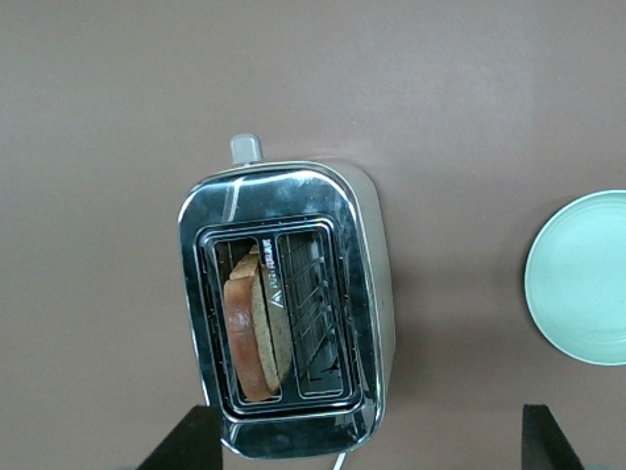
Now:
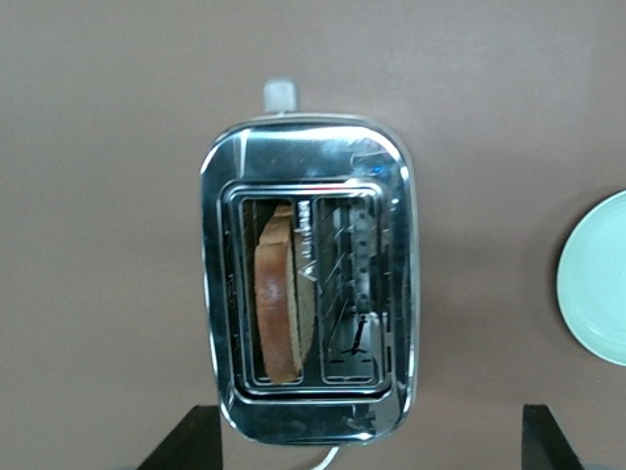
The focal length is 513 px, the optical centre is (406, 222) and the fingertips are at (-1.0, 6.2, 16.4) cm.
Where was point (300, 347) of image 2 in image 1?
[276, 368]
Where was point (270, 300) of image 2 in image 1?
[238, 327]
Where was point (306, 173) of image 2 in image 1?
[265, 214]
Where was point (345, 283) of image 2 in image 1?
[327, 308]
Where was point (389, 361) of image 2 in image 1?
[356, 374]
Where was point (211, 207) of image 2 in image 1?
[189, 252]
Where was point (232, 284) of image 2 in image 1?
[213, 317]
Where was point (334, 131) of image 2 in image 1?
[285, 176]
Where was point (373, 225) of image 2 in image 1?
[329, 254]
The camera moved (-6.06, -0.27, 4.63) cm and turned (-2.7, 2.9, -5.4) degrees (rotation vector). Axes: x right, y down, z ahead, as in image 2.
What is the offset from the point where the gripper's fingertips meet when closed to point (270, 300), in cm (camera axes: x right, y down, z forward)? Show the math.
Same point in image 1: (238, 327)
Lens distortion: small
With the camera's turn undone = (238, 327) rotated by (2.7, -2.9, 5.4) degrees = (202, 286)
Shift in x = 202 − 270 = -68 px
Pixels from centre = 202 − 406 = -204 px
Depth = (focal length × move right − pixels from centre × move ahead) / shift = (513 × (-6.06) − (-204) × 4.63) / (-68) = (-3108.78 − (-944.52)) / (-68) = -2164.26 / (-68) = 31.8 cm
Right of the camera = (x − centre x) × depth / focal length = (270 − 406) × 31.8 / 513 = -8.4 cm
Down from the camera = (y − centre y) × depth / focal length = (300 − 222) × 31.8 / 513 = 4.8 cm
Offset = (right, down, depth) − fingertips = (-8.4, 4.8, 31.8) − (-1.0, 6.2, 16.4) = (-7.4, -1.4, 15.4) cm
Between the fingers? no
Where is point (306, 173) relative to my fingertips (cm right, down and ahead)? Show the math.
Same point in image 1: (265, 214)
Lens distortion: small
With the camera's turn undone = (265, 214) rotated by (2.7, -2.9, 5.4) degrees = (239, 175)
Shift in x = 239 − 306 = -67 px
Pixels from centre = 239 − 406 = -167 px
Depth = (focal length × move right − pixels from centre × move ahead) / shift = (513 × (-6.06) − (-167) × 4.63) / (-67) = (-3108.78 − (-773.21)) / (-67) = -2335.57 / (-67) = 34.9 cm
Right of the camera = (x − centre x) × depth / focal length = (306 − 406) × 34.9 / 513 = -6.8 cm
Down from the camera = (y − centre y) × depth / focal length = (173 − 222) × 34.9 / 513 = -3.3 cm
Offset = (right, down, depth) − fingertips = (-6.8, -3.3, 34.9) − (-1.0, 6.2, 16.4) = (-5.8, -9.5, 18.5) cm
Between the fingers? no
